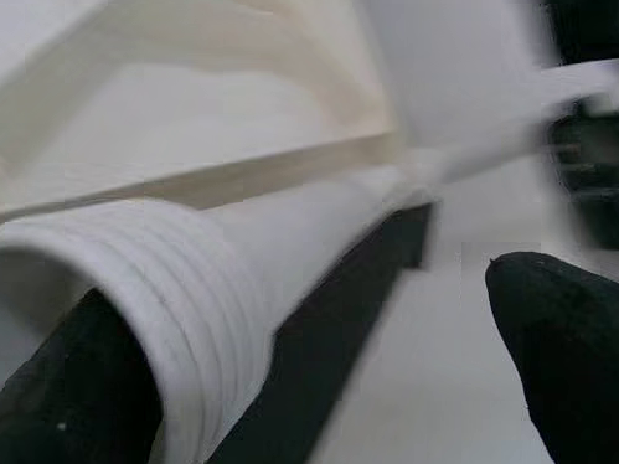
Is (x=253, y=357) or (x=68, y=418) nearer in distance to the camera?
(x=68, y=418)

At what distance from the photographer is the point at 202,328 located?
0.070 m

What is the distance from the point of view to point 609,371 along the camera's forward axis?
6.5 centimetres

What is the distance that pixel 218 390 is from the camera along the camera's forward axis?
0.235 feet

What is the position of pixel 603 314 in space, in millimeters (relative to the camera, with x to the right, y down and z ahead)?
(40, 11, 69)

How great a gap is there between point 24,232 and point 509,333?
0.078 m

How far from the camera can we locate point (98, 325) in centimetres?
6.5

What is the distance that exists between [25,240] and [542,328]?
0.248 ft

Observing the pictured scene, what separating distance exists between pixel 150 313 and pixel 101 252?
10mm

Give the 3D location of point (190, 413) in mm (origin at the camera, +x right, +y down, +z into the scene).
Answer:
(-16, 24, 67)

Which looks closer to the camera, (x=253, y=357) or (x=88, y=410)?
(x=88, y=410)

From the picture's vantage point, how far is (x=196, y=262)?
0.238 ft

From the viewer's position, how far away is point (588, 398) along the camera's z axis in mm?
69

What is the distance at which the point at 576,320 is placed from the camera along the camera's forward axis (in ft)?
0.236

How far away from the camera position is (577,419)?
0.233ft

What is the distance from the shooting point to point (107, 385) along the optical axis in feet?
0.206

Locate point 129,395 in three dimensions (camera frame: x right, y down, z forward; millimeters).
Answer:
(-23, 21, 65)

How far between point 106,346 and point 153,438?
0.050 ft

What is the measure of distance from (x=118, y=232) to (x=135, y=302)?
12 millimetres
